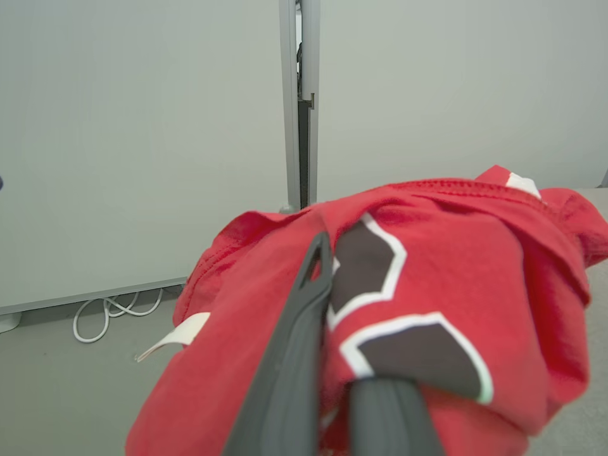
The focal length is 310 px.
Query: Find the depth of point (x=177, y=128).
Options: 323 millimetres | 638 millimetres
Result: 638 millimetres
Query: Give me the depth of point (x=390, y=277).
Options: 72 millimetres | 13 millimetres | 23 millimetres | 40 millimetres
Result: 72 millimetres
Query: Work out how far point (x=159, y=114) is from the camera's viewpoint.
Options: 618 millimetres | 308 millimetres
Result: 618 millimetres
